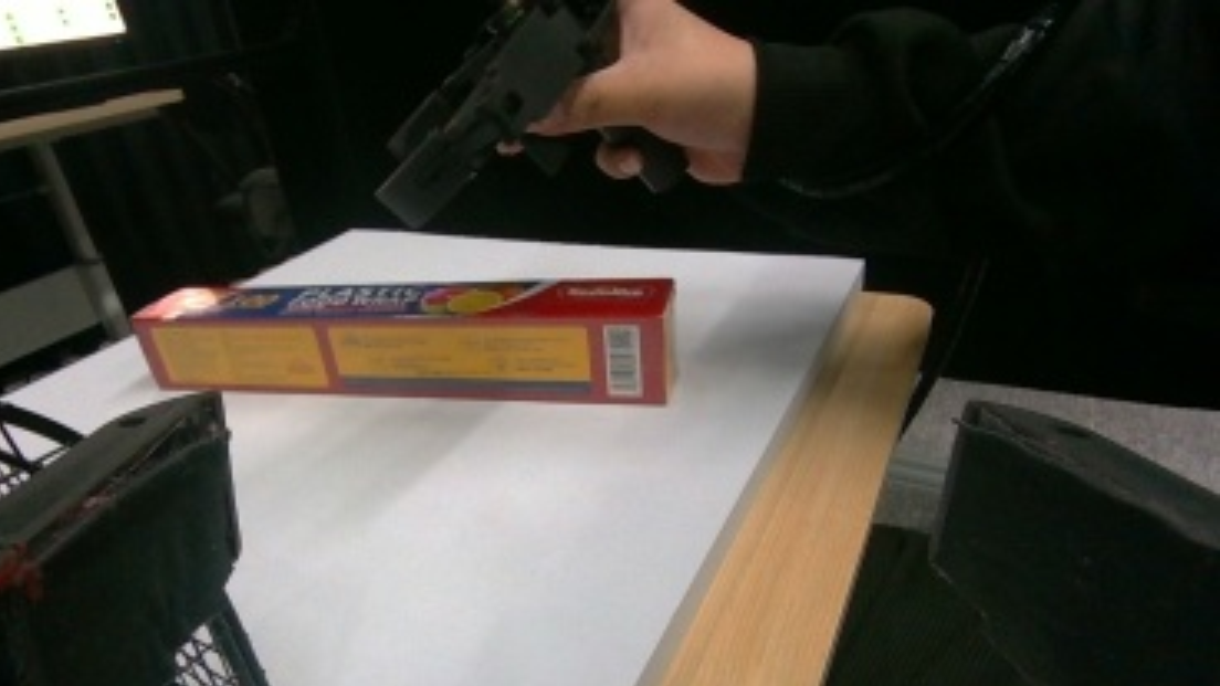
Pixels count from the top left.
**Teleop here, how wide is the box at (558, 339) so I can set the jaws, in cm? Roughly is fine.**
7cm.

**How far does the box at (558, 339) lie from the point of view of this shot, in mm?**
384mm.

